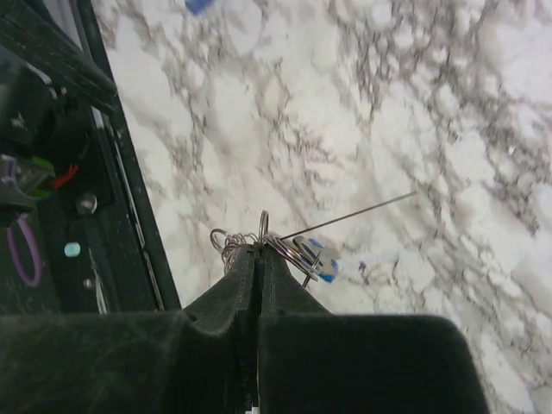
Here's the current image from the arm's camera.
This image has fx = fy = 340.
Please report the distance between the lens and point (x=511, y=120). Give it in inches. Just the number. 13.9
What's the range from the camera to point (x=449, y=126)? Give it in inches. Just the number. 14.4
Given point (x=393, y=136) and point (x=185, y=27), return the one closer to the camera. point (x=393, y=136)
